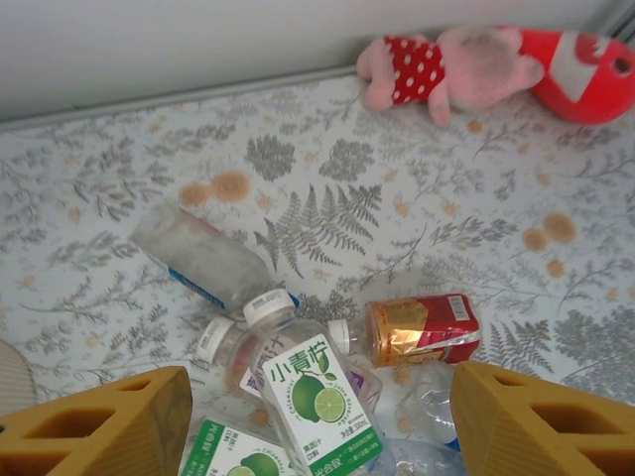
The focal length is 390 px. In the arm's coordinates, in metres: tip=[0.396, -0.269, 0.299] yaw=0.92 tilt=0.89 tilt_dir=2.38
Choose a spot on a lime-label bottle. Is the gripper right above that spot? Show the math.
Lime-label bottle: pixel (313, 398)
Spot straight below the gripper: (287, 409)
Offset right in the image ≈ 0.018 m
Offset up in the image ≈ 0.008 m
Image right, in the arm's axes = (cos(yaw), sin(yaw)) = (cos(0.92), sin(0.92)) = (0.606, 0.796)
Image up, in the arm's axes = (-sin(yaw), cos(yaw)) = (-0.796, 0.606)
Move = offset right × image right + offset up × image up = 0.018 × (0.606, 0.796) + 0.008 × (-0.796, 0.606) = (0.005, 0.019) m
Goal = tip + move = (0.396, -0.269) + (0.005, 0.019) = (0.401, -0.250) m
Length of the move = √(0.005² + 0.019²) = 0.01965 m
Lined up (within 0.02 m)? 0.01965 < 0.02, so yes
